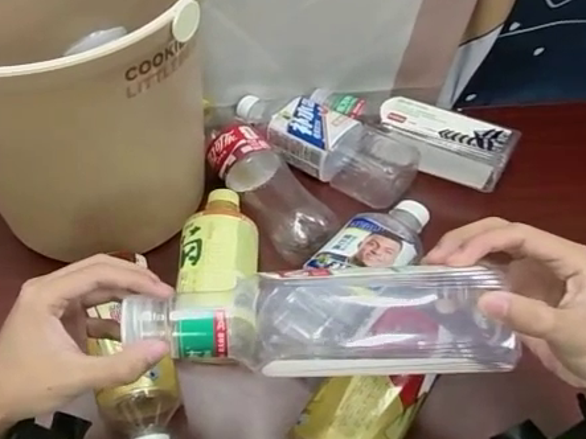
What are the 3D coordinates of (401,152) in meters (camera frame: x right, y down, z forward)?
(0.099, -0.072, 0.619)

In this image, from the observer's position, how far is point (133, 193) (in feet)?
1.646

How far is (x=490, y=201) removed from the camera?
0.663 meters

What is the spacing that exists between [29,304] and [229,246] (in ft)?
0.744

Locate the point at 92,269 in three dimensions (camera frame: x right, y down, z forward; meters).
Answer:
(-0.112, 0.032, 0.332)

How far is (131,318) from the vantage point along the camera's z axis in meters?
0.335

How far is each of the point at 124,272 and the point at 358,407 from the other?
20.4 centimetres

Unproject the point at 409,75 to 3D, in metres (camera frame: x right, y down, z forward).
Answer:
(0.122, -0.175, 0.701)

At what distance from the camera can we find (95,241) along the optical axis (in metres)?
0.533

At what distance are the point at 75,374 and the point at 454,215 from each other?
0.440 meters

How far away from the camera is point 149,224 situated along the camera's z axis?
55.5 cm

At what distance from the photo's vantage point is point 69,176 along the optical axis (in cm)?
45.4

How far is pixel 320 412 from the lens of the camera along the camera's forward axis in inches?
17.77

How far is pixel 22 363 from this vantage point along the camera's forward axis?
313mm

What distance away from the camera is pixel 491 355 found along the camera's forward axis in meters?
0.376
